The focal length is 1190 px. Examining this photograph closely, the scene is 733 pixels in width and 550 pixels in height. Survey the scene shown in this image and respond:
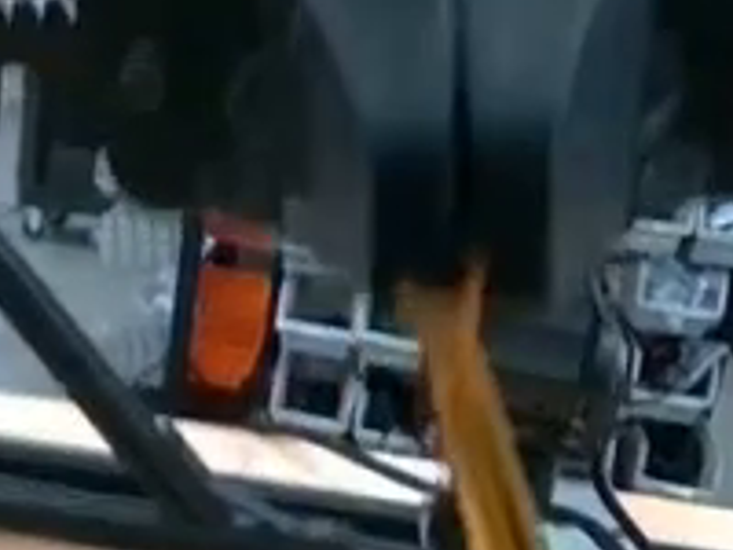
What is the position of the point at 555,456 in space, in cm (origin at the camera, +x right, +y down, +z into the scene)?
(9.0, 8.9, 57.7)

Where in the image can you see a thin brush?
[492, 485]

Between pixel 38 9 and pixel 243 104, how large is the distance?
1.45 inches

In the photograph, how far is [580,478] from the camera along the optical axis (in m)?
0.638

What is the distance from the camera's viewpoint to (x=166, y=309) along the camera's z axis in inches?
108.74

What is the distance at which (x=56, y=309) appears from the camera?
53.7 centimetres

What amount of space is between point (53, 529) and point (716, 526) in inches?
15.15

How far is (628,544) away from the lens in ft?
1.954

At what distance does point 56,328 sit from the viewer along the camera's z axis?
0.535 metres

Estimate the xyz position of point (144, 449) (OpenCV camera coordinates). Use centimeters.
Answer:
(-10.5, 8.2, 54.6)

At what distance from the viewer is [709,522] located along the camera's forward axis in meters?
0.699

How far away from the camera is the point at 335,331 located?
2.340 meters

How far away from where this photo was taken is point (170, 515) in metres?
0.562

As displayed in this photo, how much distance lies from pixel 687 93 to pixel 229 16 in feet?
0.151
